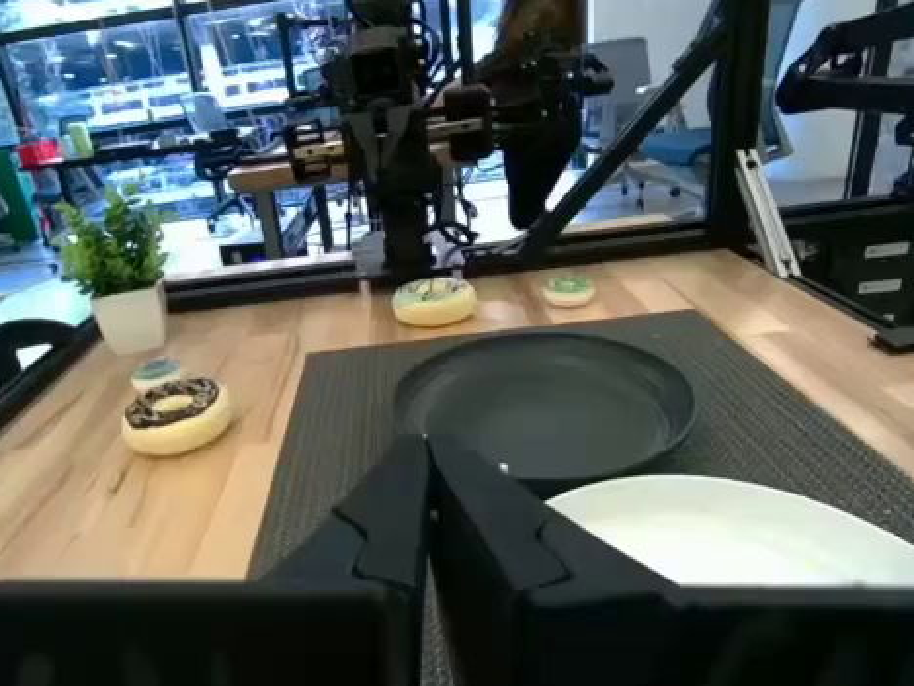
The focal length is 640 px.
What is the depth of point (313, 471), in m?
0.419
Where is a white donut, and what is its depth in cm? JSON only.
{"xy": [434, 301], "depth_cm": 61.9}
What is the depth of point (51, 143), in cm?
388.1
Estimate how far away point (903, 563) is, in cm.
25.8
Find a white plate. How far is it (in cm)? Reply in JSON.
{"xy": [721, 532], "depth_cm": 30.5}
